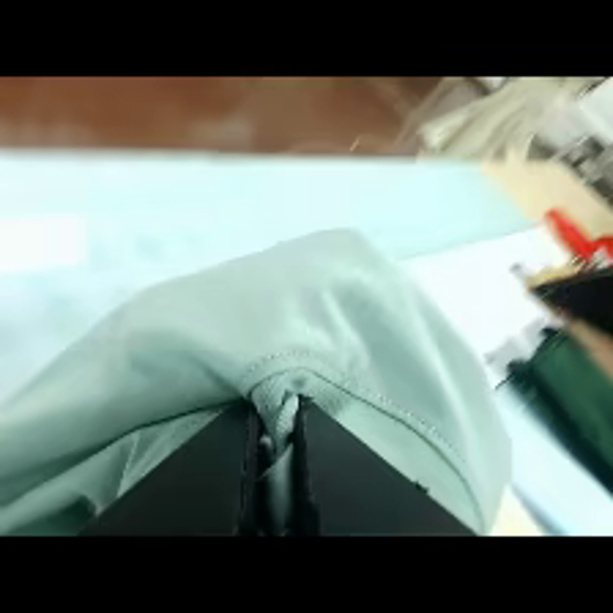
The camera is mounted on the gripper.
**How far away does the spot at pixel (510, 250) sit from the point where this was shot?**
Roughly 1485 millimetres

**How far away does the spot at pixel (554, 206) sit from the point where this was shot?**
Roughly 2087 millimetres

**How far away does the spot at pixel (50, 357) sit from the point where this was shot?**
Roughly 539 millimetres

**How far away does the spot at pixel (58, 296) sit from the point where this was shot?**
Roughly 586 millimetres

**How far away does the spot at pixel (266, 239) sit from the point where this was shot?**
Roughly 864 millimetres

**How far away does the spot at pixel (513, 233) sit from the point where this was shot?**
Roughly 1587 millimetres

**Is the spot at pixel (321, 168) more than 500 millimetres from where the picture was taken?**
Yes

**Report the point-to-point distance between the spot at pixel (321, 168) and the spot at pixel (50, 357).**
Roughly 688 millimetres

